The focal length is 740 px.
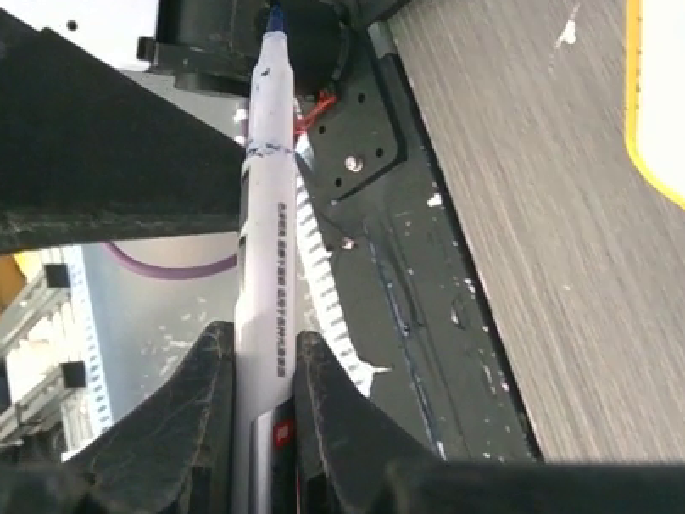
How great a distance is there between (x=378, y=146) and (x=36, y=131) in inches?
13.80

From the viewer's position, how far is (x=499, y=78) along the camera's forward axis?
1.351ft

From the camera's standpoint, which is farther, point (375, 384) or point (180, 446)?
point (375, 384)

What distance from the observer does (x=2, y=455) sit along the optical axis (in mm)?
973

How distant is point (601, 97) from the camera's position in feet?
1.217

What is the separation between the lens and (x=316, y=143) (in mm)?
505

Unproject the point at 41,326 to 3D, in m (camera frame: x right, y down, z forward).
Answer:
(-0.367, 0.085, 0.865)

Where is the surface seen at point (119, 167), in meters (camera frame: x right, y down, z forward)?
(-0.040, -0.016, 0.129)

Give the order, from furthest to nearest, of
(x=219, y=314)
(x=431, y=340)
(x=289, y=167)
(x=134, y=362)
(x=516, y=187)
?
1. (x=134, y=362)
2. (x=219, y=314)
3. (x=431, y=340)
4. (x=516, y=187)
5. (x=289, y=167)

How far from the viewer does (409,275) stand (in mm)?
459

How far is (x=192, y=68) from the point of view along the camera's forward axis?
38.5 centimetres

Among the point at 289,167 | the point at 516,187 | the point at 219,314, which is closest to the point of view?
the point at 289,167

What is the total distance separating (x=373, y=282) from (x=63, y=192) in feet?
1.186

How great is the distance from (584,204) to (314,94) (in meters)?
0.199

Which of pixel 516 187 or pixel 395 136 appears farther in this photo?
pixel 395 136

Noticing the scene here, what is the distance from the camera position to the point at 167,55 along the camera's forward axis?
0.377 m

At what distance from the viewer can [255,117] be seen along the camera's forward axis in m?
0.143

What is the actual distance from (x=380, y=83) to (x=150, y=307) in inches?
13.18

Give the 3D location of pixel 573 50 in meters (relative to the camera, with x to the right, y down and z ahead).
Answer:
(0.116, -0.105, 0.380)

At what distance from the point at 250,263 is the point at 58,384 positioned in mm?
730

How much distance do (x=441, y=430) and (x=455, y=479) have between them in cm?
41.9

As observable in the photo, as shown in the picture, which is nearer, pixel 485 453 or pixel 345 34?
pixel 485 453

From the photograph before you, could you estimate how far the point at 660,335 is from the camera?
35.1 centimetres
